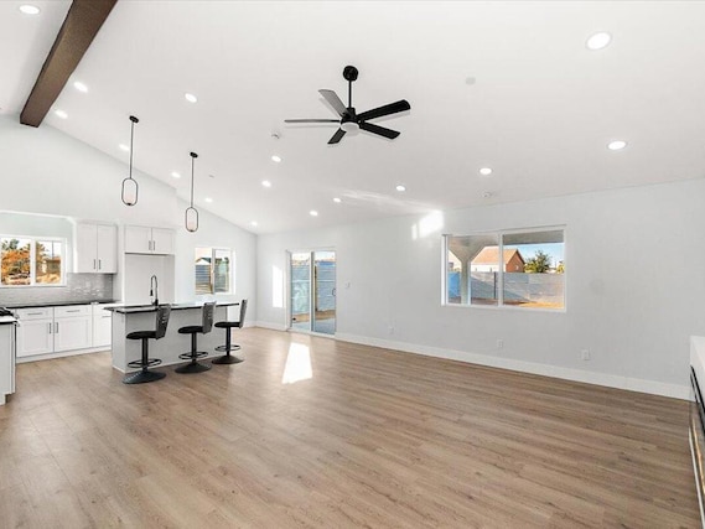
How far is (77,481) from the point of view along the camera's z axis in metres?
2.53

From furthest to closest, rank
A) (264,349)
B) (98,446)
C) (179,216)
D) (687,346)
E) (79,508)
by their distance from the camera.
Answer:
(179,216) > (264,349) > (687,346) > (98,446) > (79,508)

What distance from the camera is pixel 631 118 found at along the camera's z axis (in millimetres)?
3411

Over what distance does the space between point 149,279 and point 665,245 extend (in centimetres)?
854

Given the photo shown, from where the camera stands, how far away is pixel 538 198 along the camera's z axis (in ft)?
17.7

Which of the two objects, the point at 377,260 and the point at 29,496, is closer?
the point at 29,496

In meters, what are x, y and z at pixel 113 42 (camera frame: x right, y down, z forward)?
(-2.53, -2.34, 3.93)

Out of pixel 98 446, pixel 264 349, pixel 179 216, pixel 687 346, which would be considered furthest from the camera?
pixel 179 216

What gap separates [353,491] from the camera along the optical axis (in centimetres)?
247

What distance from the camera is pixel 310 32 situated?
310 cm

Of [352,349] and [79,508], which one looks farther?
[352,349]

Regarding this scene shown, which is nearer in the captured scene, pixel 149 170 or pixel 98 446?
pixel 98 446

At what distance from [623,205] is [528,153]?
156cm

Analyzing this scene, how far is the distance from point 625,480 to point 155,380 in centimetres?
504

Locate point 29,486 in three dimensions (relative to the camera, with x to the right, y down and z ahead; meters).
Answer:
(-2.16, 1.48, 2.47)

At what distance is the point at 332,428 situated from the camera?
3468 millimetres

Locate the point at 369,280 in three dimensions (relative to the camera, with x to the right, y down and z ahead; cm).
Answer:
(34, 32, 748)

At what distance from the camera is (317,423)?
3577 mm

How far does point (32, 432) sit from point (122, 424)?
71cm

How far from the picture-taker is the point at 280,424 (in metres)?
3.53

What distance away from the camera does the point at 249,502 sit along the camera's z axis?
7.68 feet

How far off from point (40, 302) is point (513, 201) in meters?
8.05

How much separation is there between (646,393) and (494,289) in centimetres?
221
